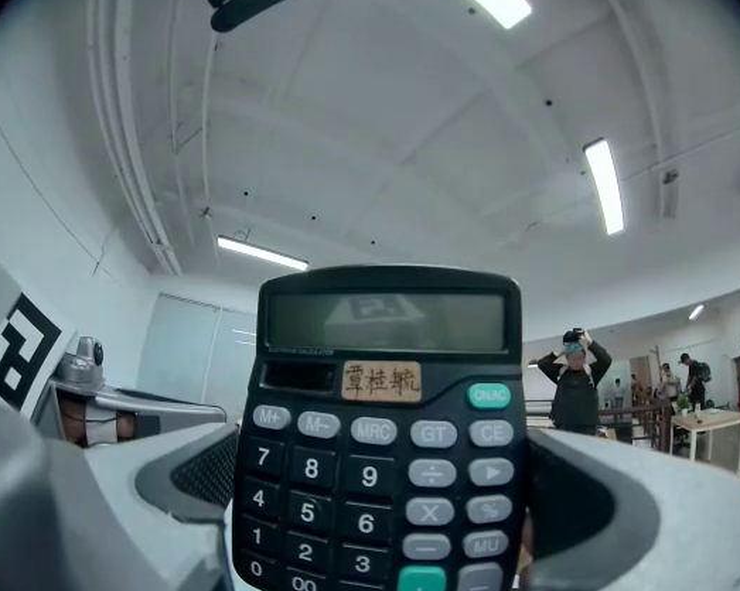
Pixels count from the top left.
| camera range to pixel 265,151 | 2.21 m. |
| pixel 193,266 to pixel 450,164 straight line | 4.04 m. |
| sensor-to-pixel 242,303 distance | 3.25 m. |
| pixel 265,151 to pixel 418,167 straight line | 1.81 m. |
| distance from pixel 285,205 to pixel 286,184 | 0.39 m. |
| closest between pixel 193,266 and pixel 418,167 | Pixel 418,167. |
